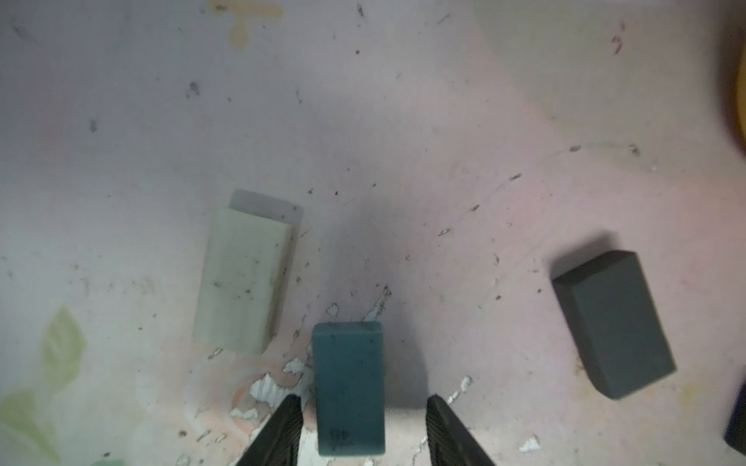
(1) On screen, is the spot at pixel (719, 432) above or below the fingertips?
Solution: below
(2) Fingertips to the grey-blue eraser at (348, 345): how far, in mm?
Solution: roughly 20 mm
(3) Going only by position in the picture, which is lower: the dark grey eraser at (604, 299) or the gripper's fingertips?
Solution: the gripper's fingertips
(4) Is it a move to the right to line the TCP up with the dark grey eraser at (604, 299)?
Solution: yes
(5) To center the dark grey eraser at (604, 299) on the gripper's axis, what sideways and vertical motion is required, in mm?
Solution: right by 82 mm and up by 31 mm
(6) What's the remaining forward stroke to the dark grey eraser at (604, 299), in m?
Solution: roughly 0.010 m
